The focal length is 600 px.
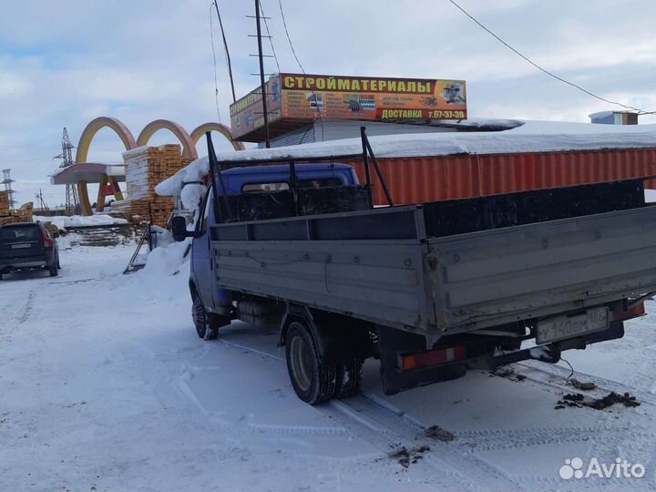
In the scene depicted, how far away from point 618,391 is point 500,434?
1251mm

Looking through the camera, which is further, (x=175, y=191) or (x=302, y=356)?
(x=175, y=191)

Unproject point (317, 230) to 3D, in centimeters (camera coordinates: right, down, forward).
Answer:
(-8, -11, 433)

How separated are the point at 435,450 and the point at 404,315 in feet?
3.54

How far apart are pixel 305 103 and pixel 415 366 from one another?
70.8 ft

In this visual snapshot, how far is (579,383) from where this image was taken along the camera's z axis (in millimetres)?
4891

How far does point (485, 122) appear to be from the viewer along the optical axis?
27938 mm

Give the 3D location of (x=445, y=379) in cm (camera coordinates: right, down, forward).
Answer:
(79, 89, 402)

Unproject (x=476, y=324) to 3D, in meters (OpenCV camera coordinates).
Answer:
(0.81, 0.43, 3.30)

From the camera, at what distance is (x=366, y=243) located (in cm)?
364

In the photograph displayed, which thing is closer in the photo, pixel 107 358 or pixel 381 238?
pixel 381 238

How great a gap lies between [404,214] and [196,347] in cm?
482

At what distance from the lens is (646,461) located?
3518 millimetres

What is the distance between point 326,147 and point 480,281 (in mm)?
10415

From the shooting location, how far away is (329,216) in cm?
412

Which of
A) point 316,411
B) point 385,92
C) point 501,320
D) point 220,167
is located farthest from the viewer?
point 385,92

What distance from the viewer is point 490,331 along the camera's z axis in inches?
141

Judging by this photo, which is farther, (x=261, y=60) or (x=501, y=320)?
(x=261, y=60)

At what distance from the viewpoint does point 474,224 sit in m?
4.25

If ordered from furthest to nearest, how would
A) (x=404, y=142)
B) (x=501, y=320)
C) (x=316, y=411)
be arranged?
(x=404, y=142) > (x=316, y=411) > (x=501, y=320)

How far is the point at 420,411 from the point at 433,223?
4.91ft

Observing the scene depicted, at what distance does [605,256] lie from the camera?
12.1ft

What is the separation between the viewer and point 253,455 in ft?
13.1
